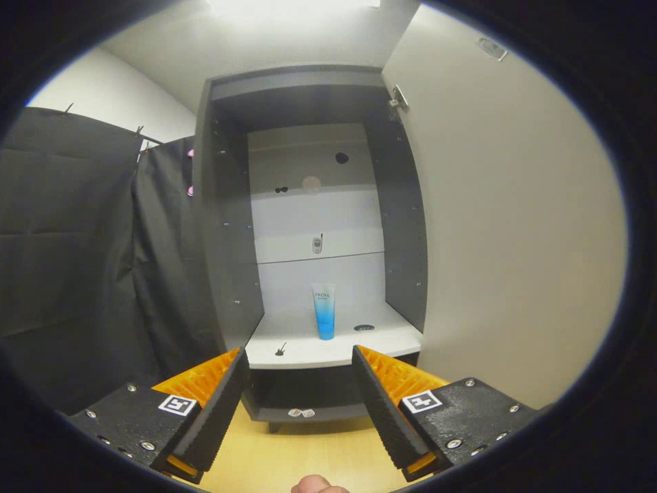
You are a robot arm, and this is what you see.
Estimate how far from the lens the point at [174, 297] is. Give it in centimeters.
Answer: I'd say 78 centimeters.
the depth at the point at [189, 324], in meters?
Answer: 0.78 meters from the camera.
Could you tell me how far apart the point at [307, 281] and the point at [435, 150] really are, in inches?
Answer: About 18 inches, straight-line.
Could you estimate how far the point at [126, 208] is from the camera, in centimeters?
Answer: 74 centimeters, roughly.
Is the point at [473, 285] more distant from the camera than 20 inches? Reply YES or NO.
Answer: NO
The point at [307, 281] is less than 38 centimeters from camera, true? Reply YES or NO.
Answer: NO
